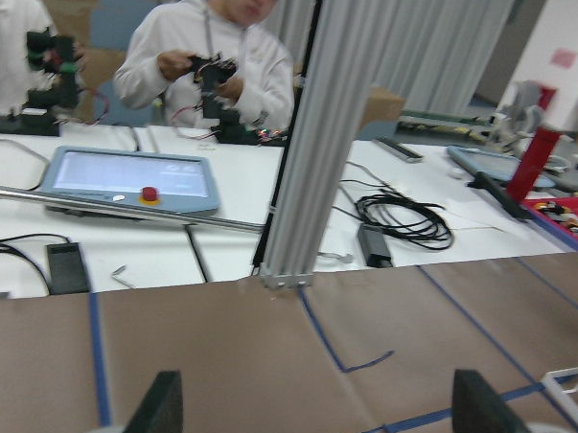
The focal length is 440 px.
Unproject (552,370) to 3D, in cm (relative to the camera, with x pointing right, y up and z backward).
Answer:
(34.5, -20.2, -58.0)

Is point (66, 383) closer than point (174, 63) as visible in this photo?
Yes

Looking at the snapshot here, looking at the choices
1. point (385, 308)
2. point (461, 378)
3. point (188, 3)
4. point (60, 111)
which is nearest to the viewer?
point (461, 378)

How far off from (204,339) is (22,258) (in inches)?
12.50

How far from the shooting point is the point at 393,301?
2.045 ft

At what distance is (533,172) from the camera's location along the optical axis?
1217mm

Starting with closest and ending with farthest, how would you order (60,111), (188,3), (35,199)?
(35,199)
(60,111)
(188,3)

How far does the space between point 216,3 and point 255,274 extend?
45.33 inches

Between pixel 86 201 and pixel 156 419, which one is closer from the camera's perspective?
pixel 156 419

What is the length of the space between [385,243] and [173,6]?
1063 mm

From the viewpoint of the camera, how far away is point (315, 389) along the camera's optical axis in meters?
0.47

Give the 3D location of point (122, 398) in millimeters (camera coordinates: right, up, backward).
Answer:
(-152, -166, -404)

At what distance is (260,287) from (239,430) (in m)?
0.20

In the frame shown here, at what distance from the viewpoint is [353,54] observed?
16.92 inches

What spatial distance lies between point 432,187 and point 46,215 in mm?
947

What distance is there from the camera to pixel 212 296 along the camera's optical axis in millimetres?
542

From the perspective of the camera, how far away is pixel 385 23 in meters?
0.42

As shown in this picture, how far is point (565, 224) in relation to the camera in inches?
45.09

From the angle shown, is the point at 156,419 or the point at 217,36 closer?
the point at 156,419

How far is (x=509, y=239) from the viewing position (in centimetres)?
105.9

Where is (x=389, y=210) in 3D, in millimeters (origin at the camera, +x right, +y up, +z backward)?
(234, 14, -1035)

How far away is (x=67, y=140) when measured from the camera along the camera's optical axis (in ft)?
3.13

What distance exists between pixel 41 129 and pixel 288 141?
69.8 centimetres
